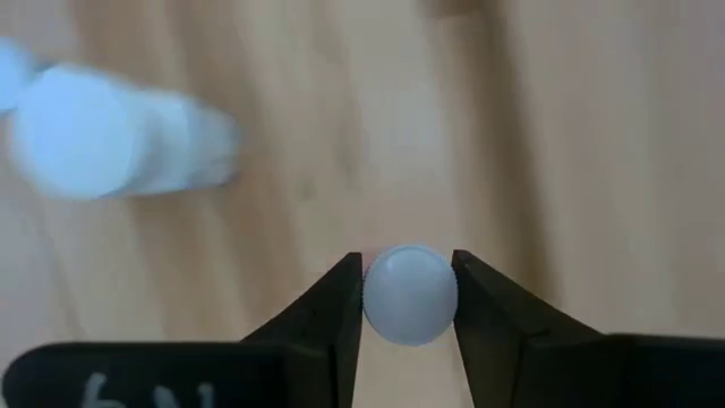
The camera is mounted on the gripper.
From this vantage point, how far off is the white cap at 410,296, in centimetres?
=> About 9.2 centimetres.
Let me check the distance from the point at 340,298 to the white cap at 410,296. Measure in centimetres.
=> Approximately 2.1 centimetres.
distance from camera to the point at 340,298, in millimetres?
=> 79 millimetres from the camera.
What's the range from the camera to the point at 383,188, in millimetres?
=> Close to 204 millimetres.
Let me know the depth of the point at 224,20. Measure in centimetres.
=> About 19.0 centimetres from the camera.
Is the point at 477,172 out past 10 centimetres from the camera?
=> yep
